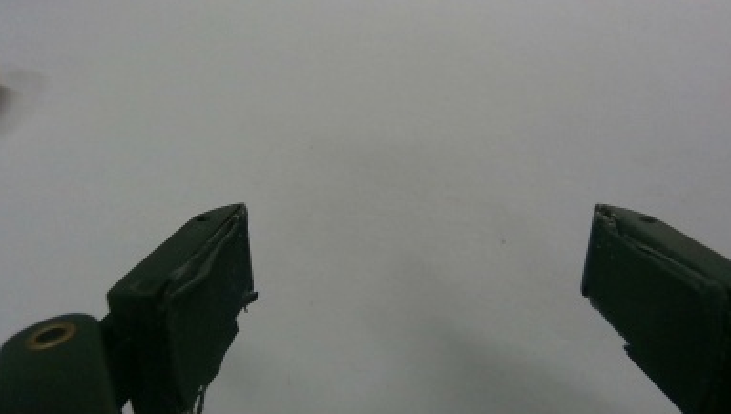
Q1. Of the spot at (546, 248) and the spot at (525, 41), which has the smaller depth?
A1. the spot at (546, 248)

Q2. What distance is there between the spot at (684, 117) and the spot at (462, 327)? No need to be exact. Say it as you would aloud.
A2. fifteen centimetres

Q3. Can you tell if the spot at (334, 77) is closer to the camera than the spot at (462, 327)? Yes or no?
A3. no

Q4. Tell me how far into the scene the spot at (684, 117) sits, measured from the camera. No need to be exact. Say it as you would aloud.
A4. nineteen centimetres

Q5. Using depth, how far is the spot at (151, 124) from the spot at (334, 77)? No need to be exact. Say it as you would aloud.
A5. nine centimetres

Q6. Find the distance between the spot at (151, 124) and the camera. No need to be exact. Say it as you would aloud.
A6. twenty centimetres

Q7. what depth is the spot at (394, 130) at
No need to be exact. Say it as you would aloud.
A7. nineteen centimetres

